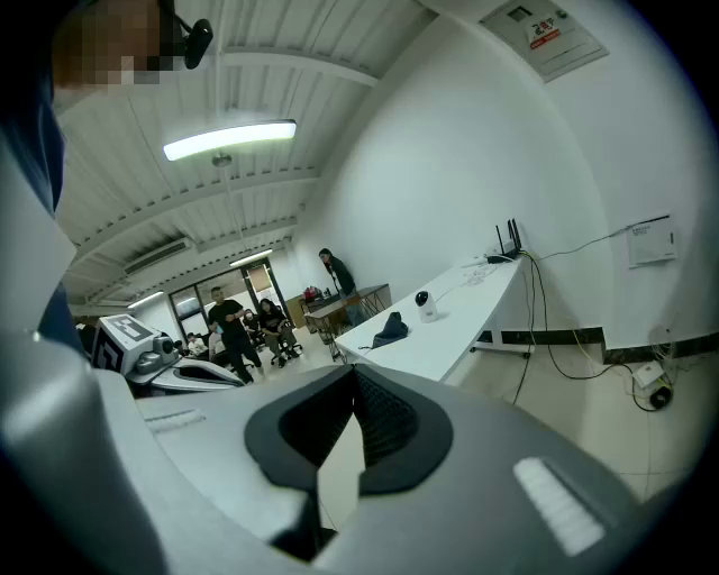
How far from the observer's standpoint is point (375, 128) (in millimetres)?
1354

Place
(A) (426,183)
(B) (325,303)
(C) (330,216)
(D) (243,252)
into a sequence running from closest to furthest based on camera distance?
(A) (426,183)
(C) (330,216)
(B) (325,303)
(D) (243,252)

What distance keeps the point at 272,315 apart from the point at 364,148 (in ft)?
9.68

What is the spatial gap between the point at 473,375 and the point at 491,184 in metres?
1.33

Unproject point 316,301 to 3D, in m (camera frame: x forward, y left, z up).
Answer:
(3.634, 0.920, -0.415)

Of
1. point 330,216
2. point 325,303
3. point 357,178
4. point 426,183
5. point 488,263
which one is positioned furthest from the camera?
point 325,303

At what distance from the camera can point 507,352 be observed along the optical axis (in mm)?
1013

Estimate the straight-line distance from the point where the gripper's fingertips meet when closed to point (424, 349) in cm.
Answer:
40.0

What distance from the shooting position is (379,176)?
1610mm

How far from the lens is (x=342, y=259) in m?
2.85

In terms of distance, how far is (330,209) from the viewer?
2.58m

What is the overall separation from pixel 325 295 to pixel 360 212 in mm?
2300

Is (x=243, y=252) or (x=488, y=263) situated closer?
(x=488, y=263)

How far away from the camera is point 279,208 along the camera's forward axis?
3184mm

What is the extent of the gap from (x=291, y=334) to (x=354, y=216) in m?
2.26

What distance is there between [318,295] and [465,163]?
3.71 m

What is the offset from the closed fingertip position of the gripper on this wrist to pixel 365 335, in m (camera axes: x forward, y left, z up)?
(0.606, -0.039, -0.175)

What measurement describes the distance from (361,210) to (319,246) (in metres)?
1.57

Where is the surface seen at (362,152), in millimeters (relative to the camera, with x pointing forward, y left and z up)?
(1637, -46, 1473)

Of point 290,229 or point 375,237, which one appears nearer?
point 375,237

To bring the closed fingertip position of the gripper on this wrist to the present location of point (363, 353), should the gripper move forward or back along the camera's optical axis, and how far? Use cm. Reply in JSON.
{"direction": "forward", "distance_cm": 45.4}

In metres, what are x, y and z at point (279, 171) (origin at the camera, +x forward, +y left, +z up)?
(2.126, 1.177, 1.660)

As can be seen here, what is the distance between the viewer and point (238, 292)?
166.26 inches

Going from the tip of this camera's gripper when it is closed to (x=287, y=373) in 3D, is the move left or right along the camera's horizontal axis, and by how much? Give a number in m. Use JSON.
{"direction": "left", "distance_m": 1.080}

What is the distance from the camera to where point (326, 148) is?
2043 mm

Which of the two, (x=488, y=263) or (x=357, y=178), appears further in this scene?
(x=357, y=178)

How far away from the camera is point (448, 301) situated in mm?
681
